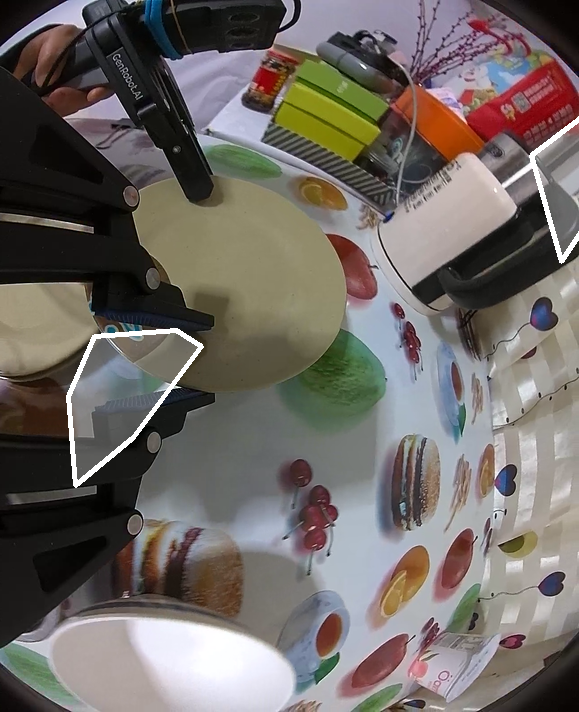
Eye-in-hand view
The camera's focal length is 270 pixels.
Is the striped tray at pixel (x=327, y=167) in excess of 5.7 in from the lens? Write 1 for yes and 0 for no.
1

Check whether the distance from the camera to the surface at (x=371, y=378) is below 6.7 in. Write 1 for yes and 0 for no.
0

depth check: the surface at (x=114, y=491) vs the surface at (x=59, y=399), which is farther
The surface at (x=59, y=399).

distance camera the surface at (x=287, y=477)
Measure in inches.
6.6 in.

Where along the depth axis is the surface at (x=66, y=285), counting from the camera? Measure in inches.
5.5 in.

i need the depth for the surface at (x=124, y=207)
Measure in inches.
2.4 in.

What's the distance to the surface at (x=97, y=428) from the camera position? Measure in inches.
2.6 in.

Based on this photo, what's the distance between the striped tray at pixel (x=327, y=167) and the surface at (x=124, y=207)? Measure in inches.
15.2 in.

